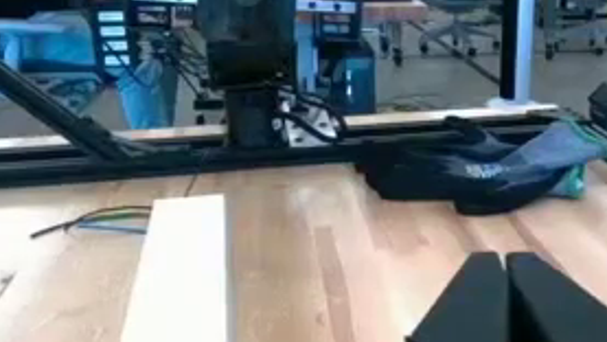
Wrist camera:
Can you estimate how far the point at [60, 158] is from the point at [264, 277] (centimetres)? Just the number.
36.4

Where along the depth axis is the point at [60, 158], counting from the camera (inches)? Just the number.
31.9

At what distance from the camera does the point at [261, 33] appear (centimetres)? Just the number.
57.4

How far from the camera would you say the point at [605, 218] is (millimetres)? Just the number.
572

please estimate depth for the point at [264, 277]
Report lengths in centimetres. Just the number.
53.5

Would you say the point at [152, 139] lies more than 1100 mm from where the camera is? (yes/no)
No.

